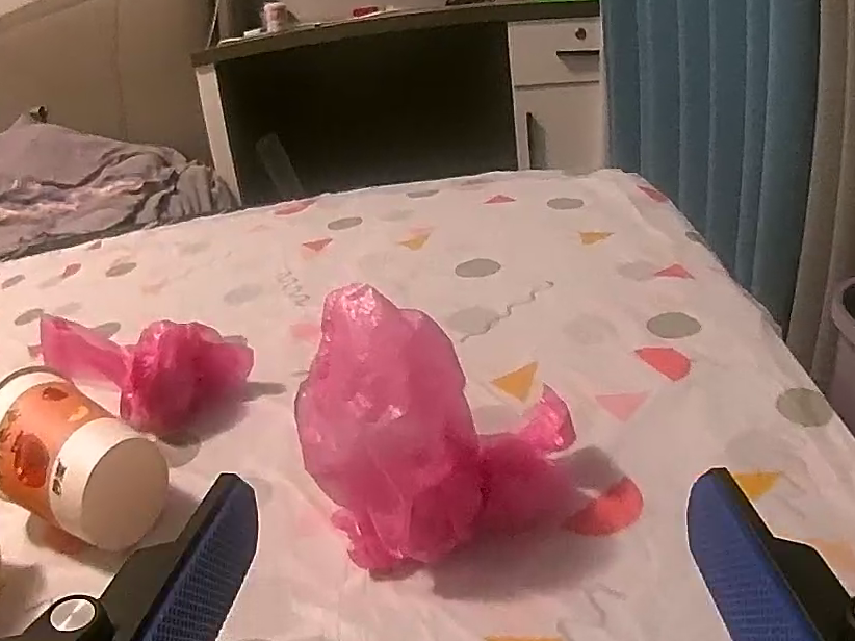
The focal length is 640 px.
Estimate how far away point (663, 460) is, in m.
0.268
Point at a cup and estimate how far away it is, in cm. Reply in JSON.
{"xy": [54, 454], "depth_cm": 22.0}
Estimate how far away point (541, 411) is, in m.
0.263
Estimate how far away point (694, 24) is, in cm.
76.2
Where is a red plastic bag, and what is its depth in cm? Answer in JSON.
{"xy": [383, 416], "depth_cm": 19.8}
